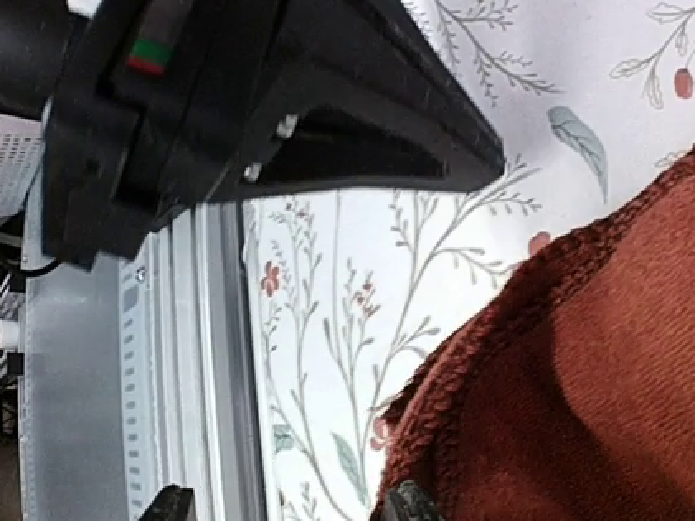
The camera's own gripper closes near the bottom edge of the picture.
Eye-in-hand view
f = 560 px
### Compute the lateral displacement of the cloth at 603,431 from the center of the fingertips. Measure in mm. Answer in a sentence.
It comes to 67 millimetres to the right.

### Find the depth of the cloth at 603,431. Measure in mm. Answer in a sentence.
The cloth at 603,431 sits about 100 millimetres away.

